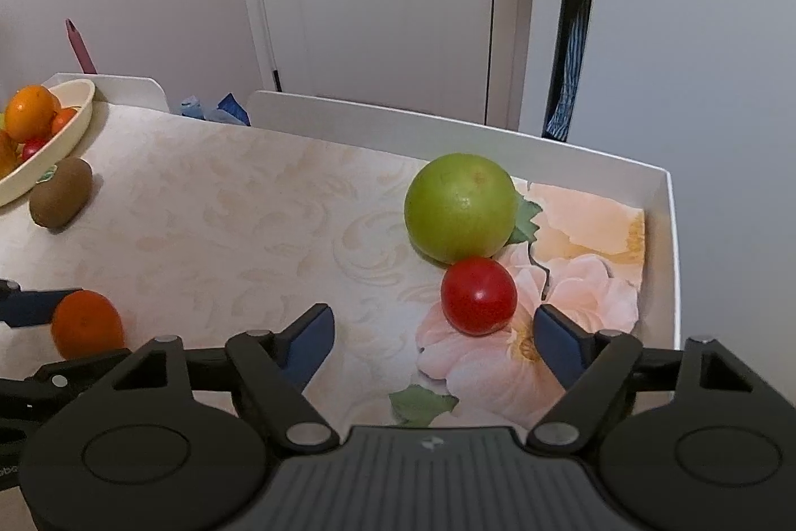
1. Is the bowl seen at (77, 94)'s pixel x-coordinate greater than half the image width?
no
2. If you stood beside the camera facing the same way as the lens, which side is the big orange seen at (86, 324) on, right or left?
left
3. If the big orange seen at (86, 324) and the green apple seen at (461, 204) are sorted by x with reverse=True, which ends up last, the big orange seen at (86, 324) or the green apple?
the big orange
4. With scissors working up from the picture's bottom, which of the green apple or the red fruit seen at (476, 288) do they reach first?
the red fruit
